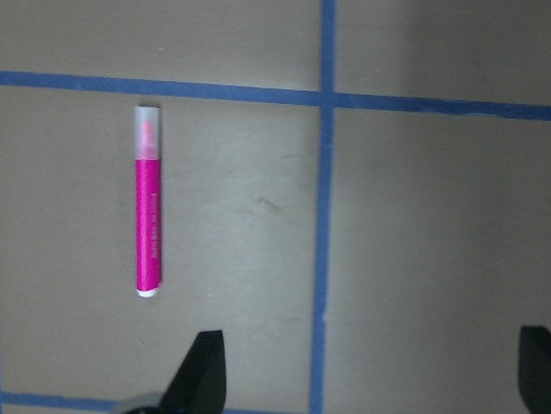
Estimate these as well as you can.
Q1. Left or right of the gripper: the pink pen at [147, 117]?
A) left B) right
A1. A

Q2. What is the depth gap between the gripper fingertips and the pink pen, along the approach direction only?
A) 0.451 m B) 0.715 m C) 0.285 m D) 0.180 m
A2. D

